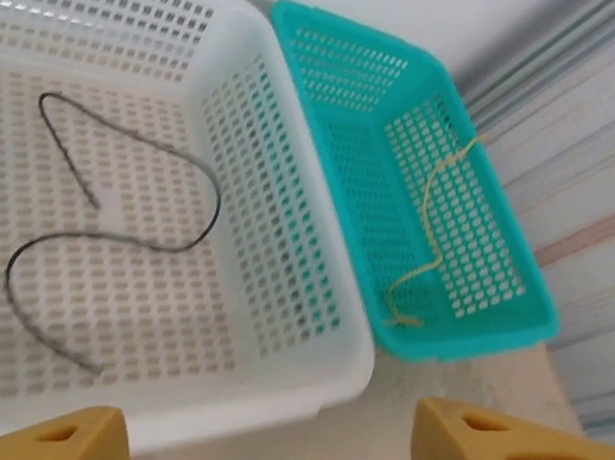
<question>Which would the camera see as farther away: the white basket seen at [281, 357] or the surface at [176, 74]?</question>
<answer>the surface at [176, 74]</answer>
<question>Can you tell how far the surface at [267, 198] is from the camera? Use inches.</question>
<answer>around 17.4in</answer>
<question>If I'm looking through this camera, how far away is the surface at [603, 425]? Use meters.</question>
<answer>around 0.734m</answer>
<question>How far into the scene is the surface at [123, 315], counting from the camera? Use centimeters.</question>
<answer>around 37.7cm</answer>
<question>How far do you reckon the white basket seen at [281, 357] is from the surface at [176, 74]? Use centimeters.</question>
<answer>around 27.4cm</answer>
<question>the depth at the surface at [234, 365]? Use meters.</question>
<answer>around 0.419m</answer>
